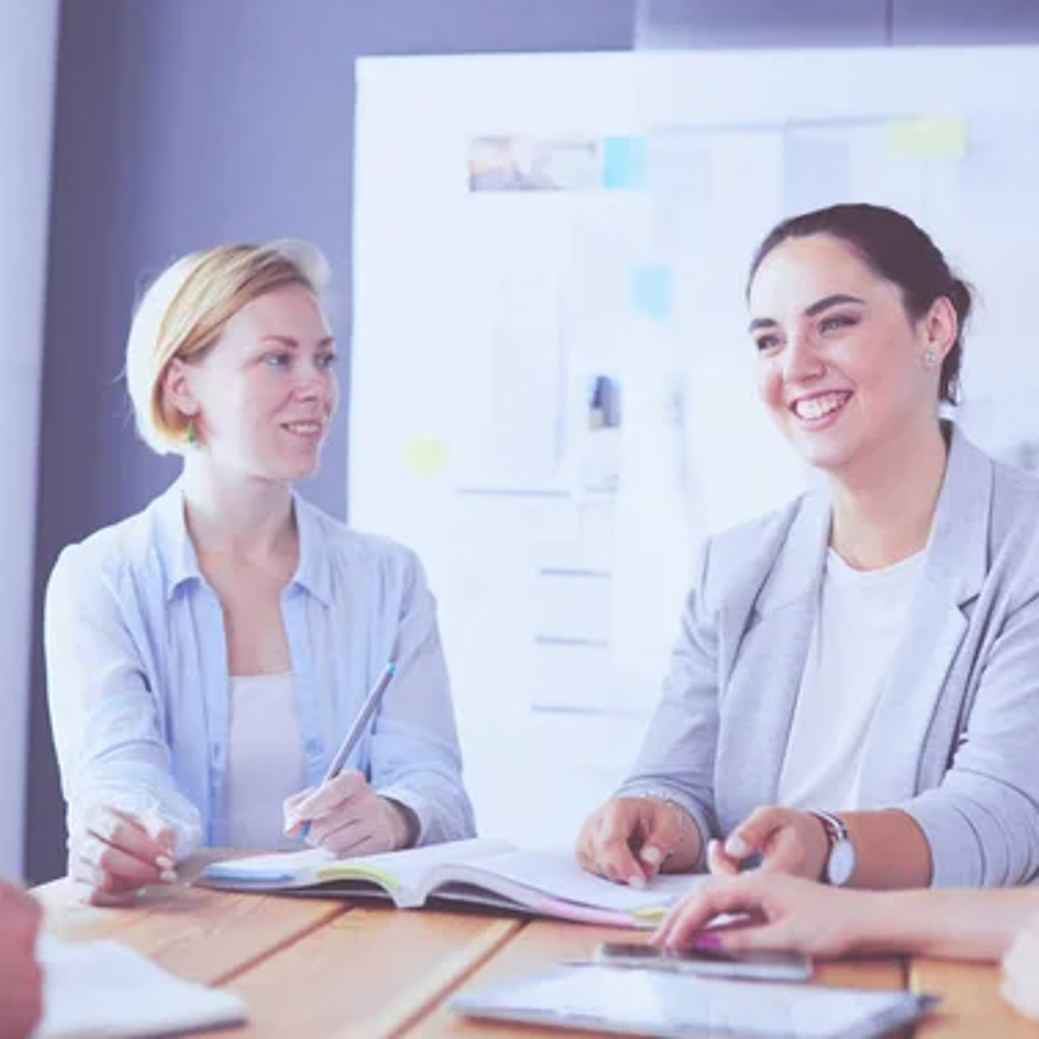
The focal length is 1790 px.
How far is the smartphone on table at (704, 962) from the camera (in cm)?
125.3
